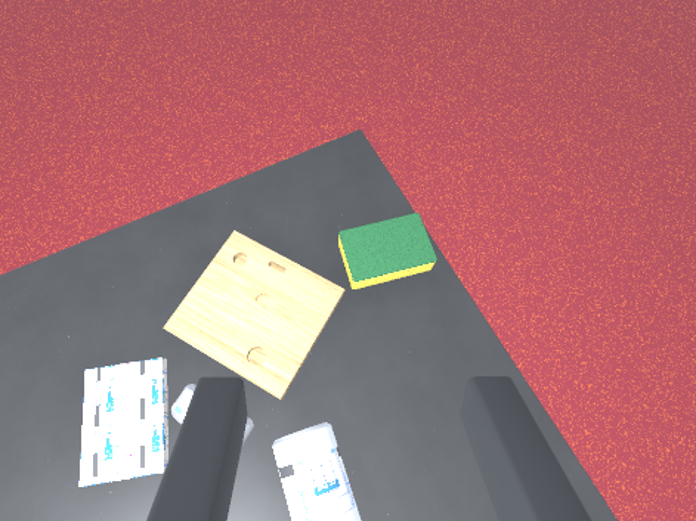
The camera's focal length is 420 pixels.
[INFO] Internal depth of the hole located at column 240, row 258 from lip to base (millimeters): 12
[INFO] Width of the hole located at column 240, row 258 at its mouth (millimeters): 19
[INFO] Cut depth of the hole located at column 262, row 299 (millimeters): 4
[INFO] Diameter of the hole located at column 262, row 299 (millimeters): 16
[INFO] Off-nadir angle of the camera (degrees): 23
